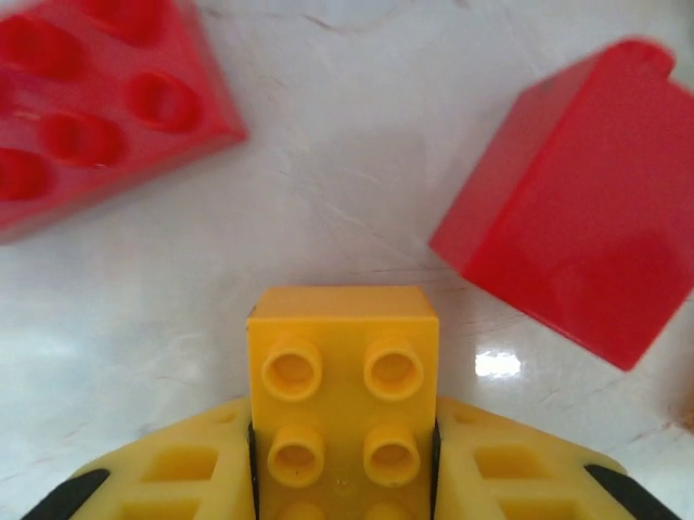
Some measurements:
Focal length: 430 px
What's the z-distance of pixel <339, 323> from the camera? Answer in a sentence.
Pixel <339, 323> is at a depth of 7 cm.
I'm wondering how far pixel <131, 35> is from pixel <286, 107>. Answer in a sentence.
Measured point to point, pixel <286, 107> and pixel <131, 35> are 3 cm apart.
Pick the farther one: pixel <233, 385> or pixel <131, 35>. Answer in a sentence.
Of the two, pixel <233, 385> and pixel <131, 35>, the farther is pixel <233, 385>.
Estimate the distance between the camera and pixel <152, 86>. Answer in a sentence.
The distance between the camera and pixel <152, 86> comes out to 7 cm.
